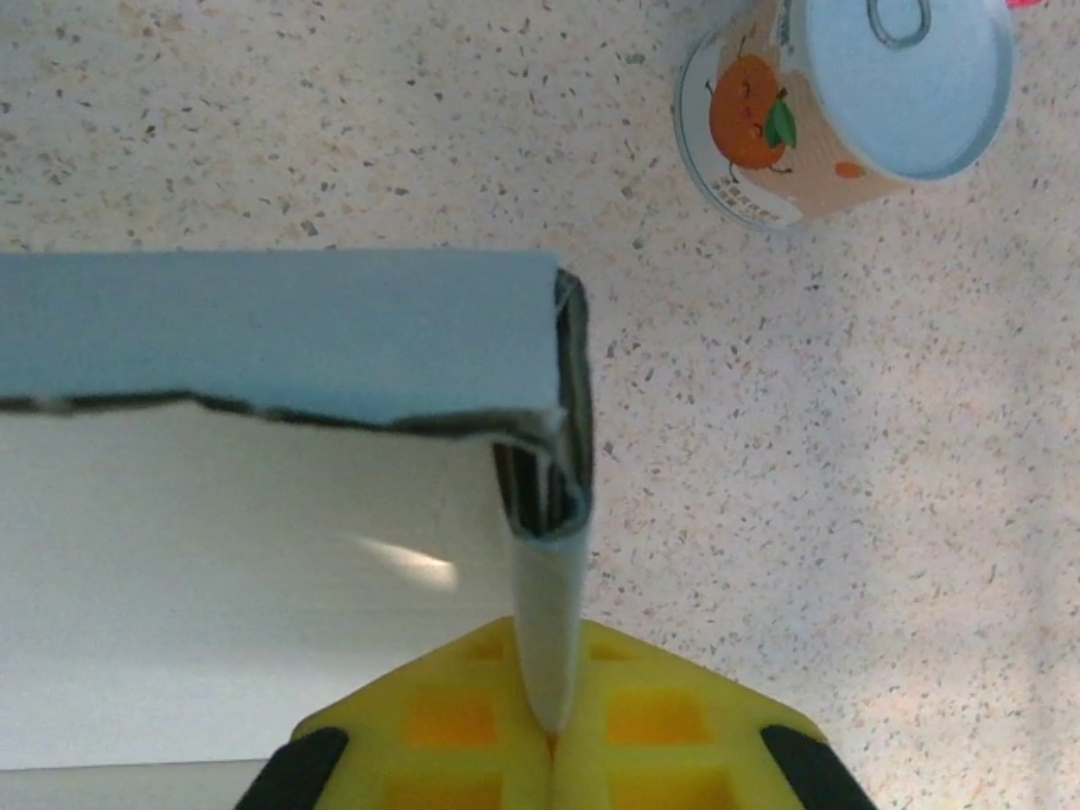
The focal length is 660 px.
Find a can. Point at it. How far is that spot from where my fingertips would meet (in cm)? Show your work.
Where the fingertips would meet: pixel (552, 657), depth ≈ 9.3 cm
Can: pixel (844, 102), depth ≈ 17.1 cm
Ahead = object depth − fingertip depth = 17.1 − 9.3 = 7.8 cm
Right of the fingertips ≈ 7.7 cm
Down from the fingertips ≈ -11.5 cm
Straight-line distance = √(ahead² + right² + down²) = √(7.8² + 7.7² + (-11.5)²) = 15.9 cm
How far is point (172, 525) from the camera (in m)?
0.16
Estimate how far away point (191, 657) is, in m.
0.17
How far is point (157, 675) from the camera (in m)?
0.17
